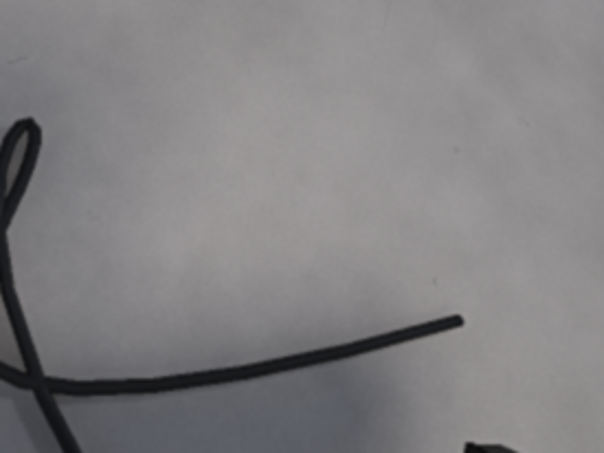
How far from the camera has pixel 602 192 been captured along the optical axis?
234 mm

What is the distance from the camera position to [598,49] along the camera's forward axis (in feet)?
0.840

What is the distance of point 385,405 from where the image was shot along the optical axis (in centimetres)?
17.4

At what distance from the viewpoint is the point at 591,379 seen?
20.8 cm

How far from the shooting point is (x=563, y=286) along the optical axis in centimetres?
21.3

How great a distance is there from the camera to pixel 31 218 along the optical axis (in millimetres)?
143

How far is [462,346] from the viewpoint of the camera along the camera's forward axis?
0.190 m

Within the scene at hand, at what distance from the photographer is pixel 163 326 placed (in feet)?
0.498

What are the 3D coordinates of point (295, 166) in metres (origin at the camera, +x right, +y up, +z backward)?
(-0.003, 0.015, -0.181)

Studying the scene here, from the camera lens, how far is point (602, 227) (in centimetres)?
22.9

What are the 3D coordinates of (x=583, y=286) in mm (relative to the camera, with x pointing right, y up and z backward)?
(73, -15, -217)
